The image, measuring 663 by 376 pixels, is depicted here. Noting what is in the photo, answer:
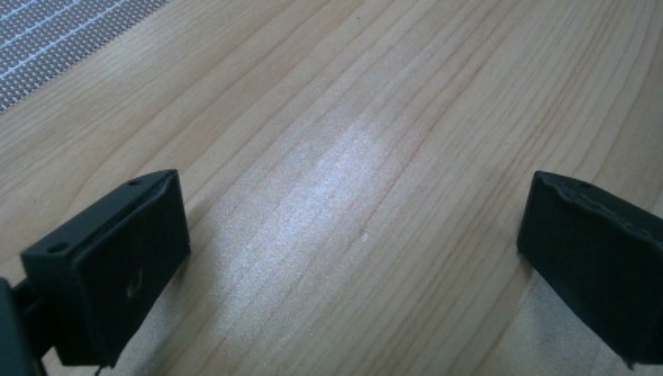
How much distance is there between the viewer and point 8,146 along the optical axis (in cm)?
10.8

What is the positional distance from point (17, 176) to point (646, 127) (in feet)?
0.67

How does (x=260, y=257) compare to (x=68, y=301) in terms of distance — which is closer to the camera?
(x=68, y=301)

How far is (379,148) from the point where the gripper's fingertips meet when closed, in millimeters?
16

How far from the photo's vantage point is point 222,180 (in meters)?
0.10

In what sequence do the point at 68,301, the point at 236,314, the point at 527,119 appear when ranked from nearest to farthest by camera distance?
the point at 68,301, the point at 236,314, the point at 527,119

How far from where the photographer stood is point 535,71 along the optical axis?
0.401 ft

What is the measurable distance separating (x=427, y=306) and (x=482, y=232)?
0.090ft

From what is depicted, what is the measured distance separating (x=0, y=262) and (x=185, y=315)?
55mm

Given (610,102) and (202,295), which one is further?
(610,102)

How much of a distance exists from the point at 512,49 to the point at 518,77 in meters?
0.01

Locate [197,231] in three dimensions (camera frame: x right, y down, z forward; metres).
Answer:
(-0.039, 0.012, 0.099)

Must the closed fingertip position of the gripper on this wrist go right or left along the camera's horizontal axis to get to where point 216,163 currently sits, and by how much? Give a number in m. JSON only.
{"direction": "left", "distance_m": 0.046}

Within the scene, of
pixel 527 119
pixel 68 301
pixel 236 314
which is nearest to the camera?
pixel 68 301

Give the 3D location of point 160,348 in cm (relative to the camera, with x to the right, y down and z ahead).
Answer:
(-4.4, 4.1, 8.7)

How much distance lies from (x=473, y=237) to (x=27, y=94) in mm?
154

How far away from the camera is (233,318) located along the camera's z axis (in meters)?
0.09

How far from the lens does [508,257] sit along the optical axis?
9.7cm

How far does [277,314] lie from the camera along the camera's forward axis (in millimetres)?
91

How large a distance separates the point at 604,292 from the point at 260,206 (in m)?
0.08

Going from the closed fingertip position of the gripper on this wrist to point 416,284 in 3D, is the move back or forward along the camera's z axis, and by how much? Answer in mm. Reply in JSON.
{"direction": "back", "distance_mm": 18}

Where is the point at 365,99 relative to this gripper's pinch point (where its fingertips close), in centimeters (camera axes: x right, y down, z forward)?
(0.2, -3.2, 0.5)

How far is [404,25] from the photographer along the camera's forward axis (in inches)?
5.11

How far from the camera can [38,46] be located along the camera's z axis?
0.404 ft

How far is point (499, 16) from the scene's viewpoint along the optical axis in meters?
0.13

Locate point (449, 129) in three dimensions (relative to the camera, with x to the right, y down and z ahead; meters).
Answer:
(0.039, -0.020, 0.113)
